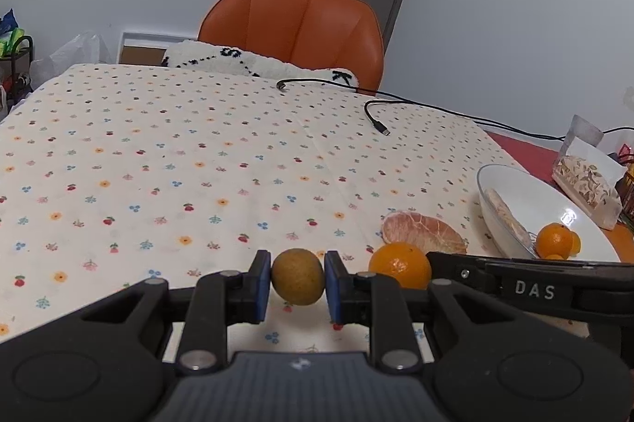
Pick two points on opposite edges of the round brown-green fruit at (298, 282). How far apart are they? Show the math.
True size ~ 2.4 cm
Opposite edges: (298, 248), (298, 306)
Size in pixels = 306 - 248 = 58 px
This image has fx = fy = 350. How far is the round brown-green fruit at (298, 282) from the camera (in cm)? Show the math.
Depth = focal length * true size / size in pixels = 350 * 2.4 / 58 = 14.5 cm
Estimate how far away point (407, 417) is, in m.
0.044
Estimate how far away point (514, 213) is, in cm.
32.8
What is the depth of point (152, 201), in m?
0.221
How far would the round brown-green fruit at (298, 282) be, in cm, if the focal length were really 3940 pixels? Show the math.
Depth = focal length * true size / size in pixels = 3940 * 2.4 / 58 = 163.0 cm
